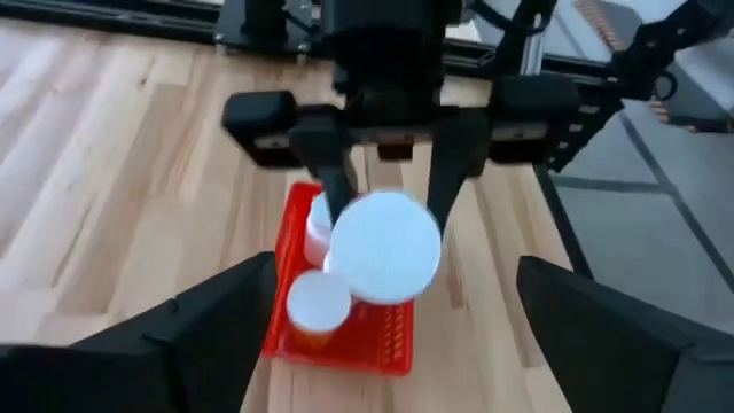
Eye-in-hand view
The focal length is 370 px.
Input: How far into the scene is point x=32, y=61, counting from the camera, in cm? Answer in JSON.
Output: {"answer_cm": 43.0}
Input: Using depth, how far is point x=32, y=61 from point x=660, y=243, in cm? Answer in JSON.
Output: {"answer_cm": 213.6}
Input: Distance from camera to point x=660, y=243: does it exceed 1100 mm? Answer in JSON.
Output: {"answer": true}
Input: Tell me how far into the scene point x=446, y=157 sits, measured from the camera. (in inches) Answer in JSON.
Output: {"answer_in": 7.4}
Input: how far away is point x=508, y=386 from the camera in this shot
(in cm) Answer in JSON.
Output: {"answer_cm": 32.1}
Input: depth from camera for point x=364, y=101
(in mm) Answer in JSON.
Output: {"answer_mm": 202}
